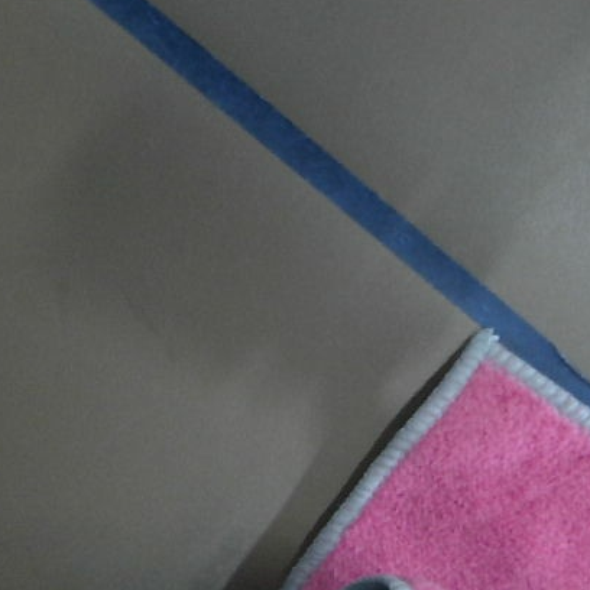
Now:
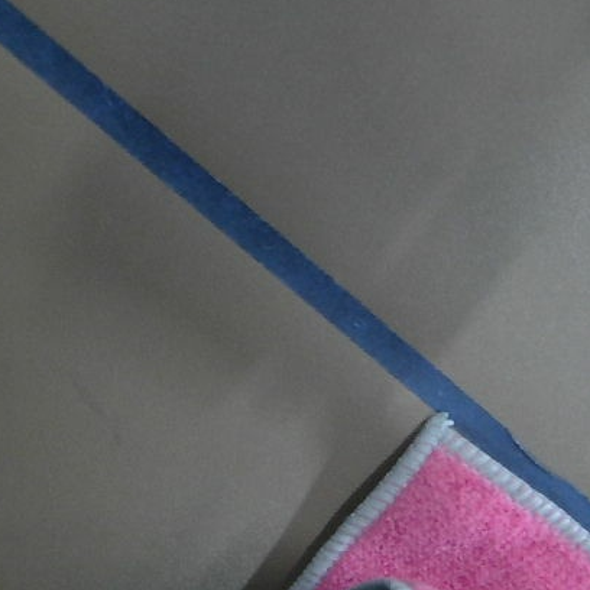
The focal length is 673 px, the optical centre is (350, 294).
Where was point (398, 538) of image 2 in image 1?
[448, 452]
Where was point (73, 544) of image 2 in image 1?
[128, 461]
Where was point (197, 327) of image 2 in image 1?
[244, 245]
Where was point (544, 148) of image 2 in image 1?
[584, 60]
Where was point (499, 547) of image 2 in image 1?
[547, 461]
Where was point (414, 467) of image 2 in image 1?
[462, 381]
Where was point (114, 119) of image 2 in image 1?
[159, 37]
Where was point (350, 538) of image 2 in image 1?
[400, 452]
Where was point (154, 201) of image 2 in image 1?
[199, 119]
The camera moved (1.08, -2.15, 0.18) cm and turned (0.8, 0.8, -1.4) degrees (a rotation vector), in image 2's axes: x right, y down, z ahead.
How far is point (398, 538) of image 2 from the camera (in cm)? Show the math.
Same point in image 1: (448, 452)
Lens distortion: small
Without the rotation = (448, 452) rotated by (-0.8, -0.8, 1.4) degrees = (435, 464)
Disparity in y = 464 - 538 = -74 px
Pixels from centre = 464 - 294 = 170 px
Depth = (focal length · move down - pixels from centre · move ahead) / disparity = (673 · (-2.15) - 170 · 0.18) / (-74) = (-1446.95 - 30.6) / (-74) = -1477.55 / (-74) = 20.0 cm
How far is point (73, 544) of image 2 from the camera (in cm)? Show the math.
Same point in image 1: (128, 461)
Lens distortion: small
Without the rotation = (128, 461) rotated by (-0.8, -0.8, 1.4) degrees = (113, 466)
Disparity in y = 466 - 544 = -78 px
Pixels from centre = 466 - 294 = 172 px
Depth = (focal length · move down - pixels from centre · move ahead) / disparity = (673 · (-2.15) - 172 · 0.18) / (-78) = (-1446.95 - 30.96) / (-78) = -1477.91 / (-78) = 18.9 cm
